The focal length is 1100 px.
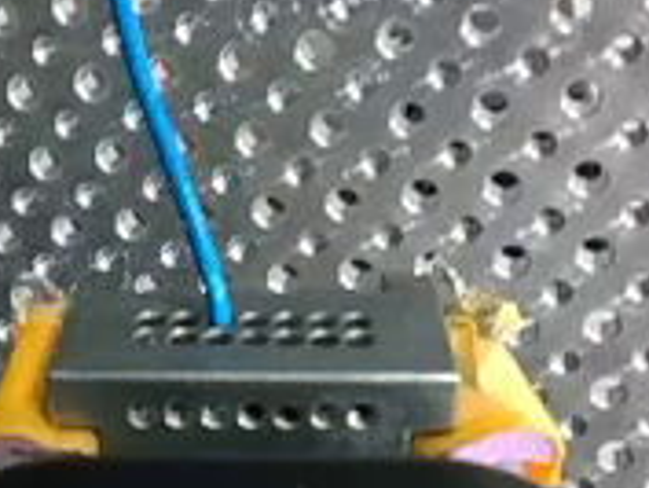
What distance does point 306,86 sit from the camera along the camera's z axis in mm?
275

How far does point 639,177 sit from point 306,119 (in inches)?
3.21

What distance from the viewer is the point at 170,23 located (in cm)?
27.6

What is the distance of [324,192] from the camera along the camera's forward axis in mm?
286

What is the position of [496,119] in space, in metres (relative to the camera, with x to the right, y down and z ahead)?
(0.041, -0.030, 0.269)

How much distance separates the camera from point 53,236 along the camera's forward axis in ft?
1.013

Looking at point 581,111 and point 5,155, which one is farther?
point 5,155

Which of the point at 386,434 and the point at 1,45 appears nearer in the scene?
the point at 386,434

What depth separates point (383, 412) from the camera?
111 millimetres

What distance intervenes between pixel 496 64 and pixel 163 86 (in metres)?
0.084

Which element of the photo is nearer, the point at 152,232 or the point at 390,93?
the point at 390,93

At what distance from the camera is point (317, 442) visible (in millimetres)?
113

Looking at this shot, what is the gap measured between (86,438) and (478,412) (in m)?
0.041

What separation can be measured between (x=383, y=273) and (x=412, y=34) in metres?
0.063

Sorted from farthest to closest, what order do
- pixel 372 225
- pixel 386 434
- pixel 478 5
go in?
pixel 372 225 > pixel 478 5 > pixel 386 434

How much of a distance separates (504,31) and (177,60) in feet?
0.265

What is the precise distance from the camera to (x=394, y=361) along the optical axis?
0.369 ft

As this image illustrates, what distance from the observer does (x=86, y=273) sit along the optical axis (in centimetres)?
31.2

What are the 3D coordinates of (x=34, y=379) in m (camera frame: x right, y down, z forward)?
(-0.031, 0.015, 0.116)

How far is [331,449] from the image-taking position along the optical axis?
0.114m

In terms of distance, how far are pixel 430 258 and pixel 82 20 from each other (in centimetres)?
10.8

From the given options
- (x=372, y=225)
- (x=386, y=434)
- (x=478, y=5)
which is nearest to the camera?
(x=386, y=434)

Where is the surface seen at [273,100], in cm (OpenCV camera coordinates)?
(-1.3, -3.6, 28.0)
